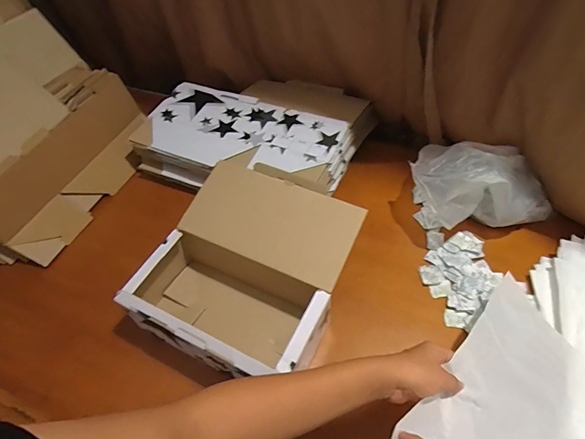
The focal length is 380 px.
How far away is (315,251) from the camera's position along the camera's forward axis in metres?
0.584

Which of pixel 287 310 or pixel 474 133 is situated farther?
pixel 474 133

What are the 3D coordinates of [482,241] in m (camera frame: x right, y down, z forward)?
(0.350, 0.039, 0.693)

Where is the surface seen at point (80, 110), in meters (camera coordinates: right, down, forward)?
(-0.459, -0.235, 0.818)

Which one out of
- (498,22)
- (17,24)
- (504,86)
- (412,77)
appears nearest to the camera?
(498,22)

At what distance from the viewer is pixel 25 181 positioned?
797 mm

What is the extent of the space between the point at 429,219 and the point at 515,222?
0.149 metres

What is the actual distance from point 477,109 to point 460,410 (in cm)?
52.6

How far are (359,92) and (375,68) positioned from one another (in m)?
0.087

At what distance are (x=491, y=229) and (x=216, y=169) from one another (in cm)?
52.9

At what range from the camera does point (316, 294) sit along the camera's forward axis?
1.746 feet

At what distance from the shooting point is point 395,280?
2.173 feet

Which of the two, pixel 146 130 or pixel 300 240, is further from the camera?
pixel 146 130

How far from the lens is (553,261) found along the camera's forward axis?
63.4 cm

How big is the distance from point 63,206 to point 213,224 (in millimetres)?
374

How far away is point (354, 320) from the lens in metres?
0.635

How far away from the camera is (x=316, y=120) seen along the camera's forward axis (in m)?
0.782

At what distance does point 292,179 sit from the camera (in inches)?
25.16

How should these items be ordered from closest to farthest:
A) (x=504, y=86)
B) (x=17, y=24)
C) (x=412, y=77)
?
(x=504, y=86), (x=412, y=77), (x=17, y=24)

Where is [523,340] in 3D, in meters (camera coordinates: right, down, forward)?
(0.314, 0.165, 0.513)

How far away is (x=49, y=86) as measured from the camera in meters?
0.820

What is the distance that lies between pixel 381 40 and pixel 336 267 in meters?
0.482

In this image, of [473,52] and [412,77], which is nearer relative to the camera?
[473,52]
